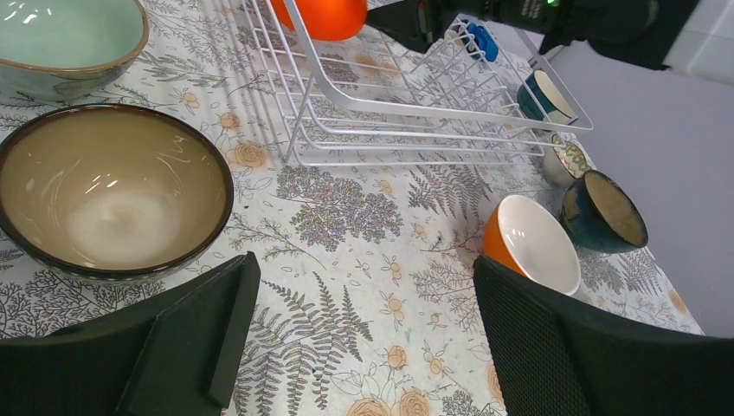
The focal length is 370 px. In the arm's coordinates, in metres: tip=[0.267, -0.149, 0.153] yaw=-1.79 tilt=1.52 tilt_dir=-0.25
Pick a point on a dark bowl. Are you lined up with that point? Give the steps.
Dark bowl: at (602, 223)
Spot straight below the gripper: (261, 350)
Gap right in the picture ≈ 0.388 m
Gap up in the picture ≈ 0.196 m
Picture right, in the arm's axes = (cos(yaw), sin(yaw)) = (cos(-1.79), sin(-1.79)) = (-0.217, -0.976)
Picture up, in the arm's axes = (-sin(yaw), cos(yaw)) = (0.976, -0.217)
Move = gap right × picture right + gap up × picture up = 0.388 × (-0.217, -0.976) + 0.196 × (0.976, -0.217) = (0.107, -0.421) m
Target = tip + move = (0.267, -0.149) + (0.107, -0.421) = (0.374, -0.570) m
Length of the move = √(0.107² + (-0.421)²) = 0.434 m
Lined up (within 0.02 m)? 0.434 ≥ 0.02, so no
